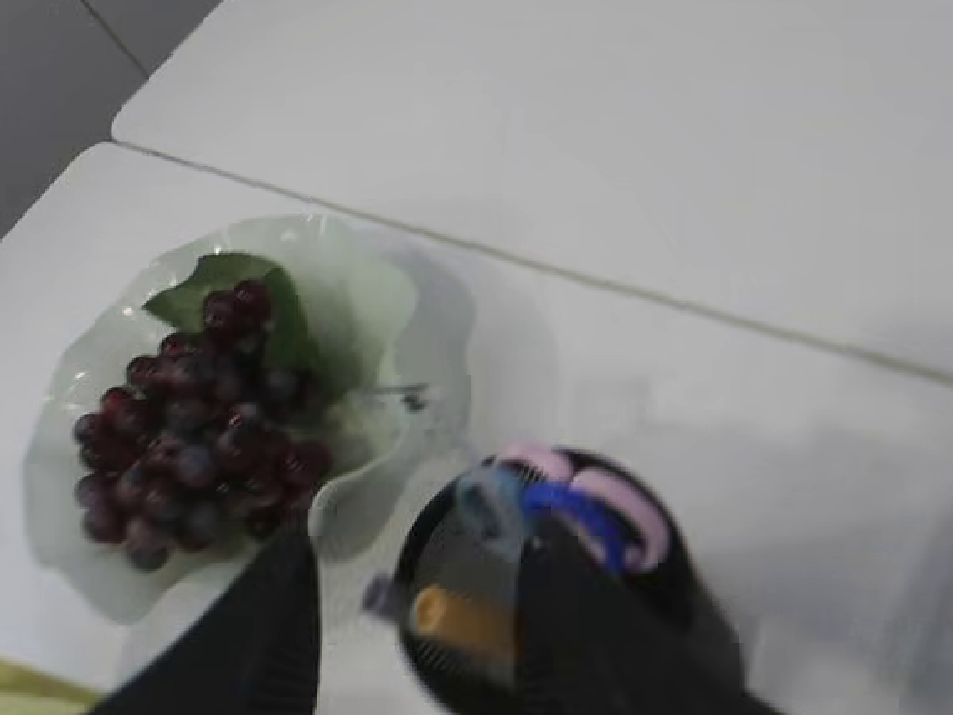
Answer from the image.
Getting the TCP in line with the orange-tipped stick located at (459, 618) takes 13mm to the right and 69mm down.
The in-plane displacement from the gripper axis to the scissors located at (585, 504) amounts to 44mm to the right and 43mm down.
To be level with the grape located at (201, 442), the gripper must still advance 217mm.
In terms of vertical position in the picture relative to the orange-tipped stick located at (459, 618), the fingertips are further up.
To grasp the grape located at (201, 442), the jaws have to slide left.
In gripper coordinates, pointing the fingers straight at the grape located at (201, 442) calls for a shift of 88mm to the left and 104mm down.
